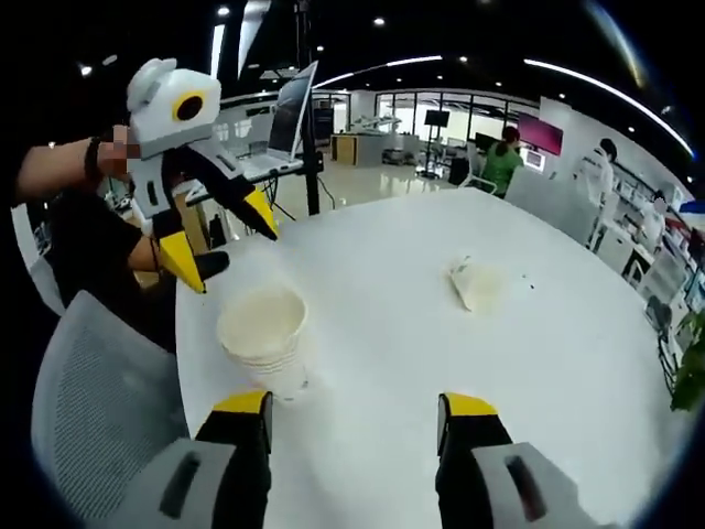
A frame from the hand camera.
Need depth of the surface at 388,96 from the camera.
4.582 m or so.
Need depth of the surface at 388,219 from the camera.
0.581 m or so.
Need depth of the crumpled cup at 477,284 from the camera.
0.301 m or so.
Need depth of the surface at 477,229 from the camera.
0.564 m or so.
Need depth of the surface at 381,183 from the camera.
3.397 m or so.
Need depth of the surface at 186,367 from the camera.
0.240 m or so.
